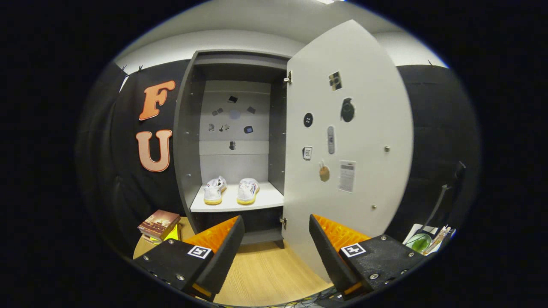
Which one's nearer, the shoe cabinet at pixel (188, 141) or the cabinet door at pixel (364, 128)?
The cabinet door.
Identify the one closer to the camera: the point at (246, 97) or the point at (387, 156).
The point at (387, 156).
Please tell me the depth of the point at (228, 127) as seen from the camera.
Approx. 62.7 centimeters.
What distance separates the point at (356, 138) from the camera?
Approx. 19.4 centimeters.
